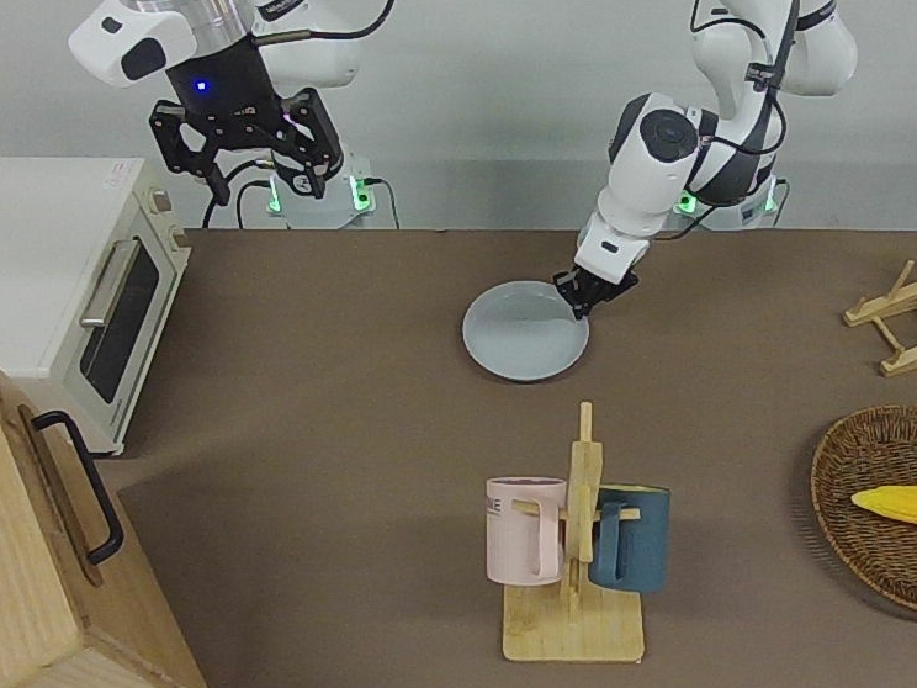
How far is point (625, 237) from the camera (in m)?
0.931
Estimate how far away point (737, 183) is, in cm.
92.4
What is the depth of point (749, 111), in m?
0.911
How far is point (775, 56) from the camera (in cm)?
88.8
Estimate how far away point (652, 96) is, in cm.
92.5
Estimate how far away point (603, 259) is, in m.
0.927
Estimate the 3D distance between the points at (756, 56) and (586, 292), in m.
0.368
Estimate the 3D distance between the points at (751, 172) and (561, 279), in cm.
28.4
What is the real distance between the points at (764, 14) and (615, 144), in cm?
22.0
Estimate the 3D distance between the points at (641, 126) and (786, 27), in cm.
21.7
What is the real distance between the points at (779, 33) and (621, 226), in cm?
28.4
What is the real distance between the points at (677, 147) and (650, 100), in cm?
11.5
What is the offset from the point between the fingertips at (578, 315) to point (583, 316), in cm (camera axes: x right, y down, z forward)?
0.7, 0.3, -1.1
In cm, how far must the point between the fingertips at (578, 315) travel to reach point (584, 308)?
2.5
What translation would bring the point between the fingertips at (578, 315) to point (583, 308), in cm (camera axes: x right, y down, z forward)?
0.5, -0.7, -3.1
